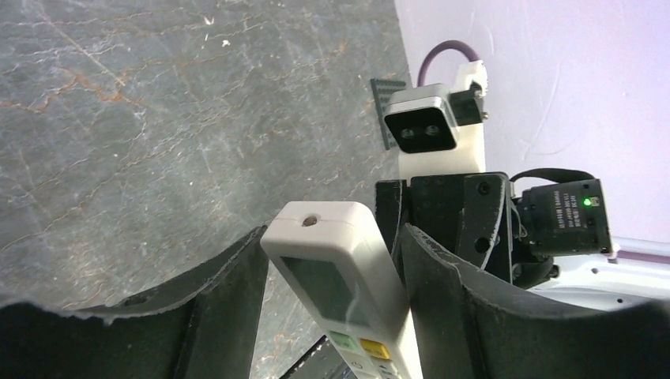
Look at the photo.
**How far from the tips of my gripper is the greenish display at (333, 287)?
Options: 0.075 meters | 0.163 meters | 0.034 meters**
0.034 meters

